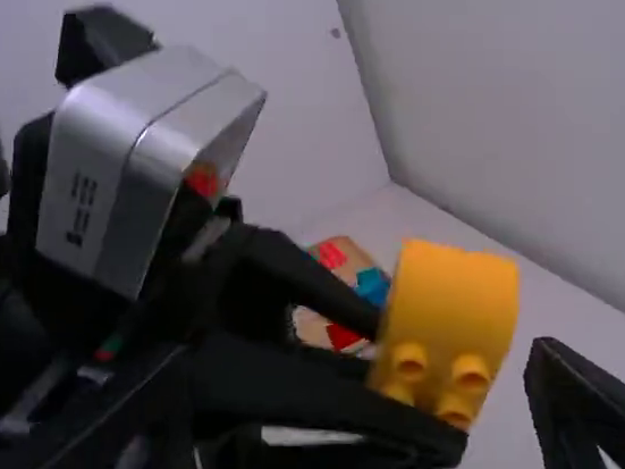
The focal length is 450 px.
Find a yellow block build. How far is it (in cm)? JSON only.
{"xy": [450, 315], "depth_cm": 11.2}
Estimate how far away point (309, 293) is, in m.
0.14
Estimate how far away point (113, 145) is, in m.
0.08
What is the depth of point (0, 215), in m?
0.68
